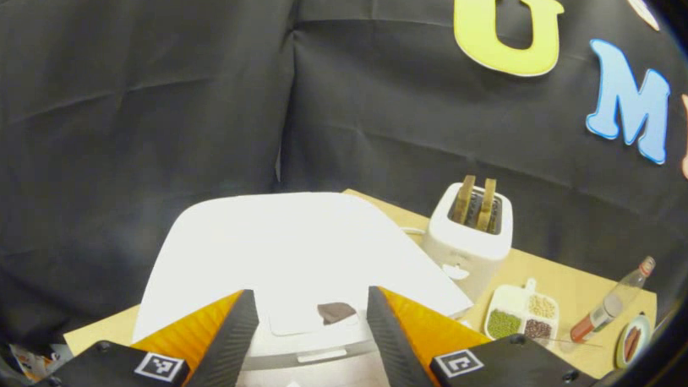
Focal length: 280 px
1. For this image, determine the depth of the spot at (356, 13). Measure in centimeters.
approx. 66.7 cm
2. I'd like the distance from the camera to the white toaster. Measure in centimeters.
approx. 37.6 cm
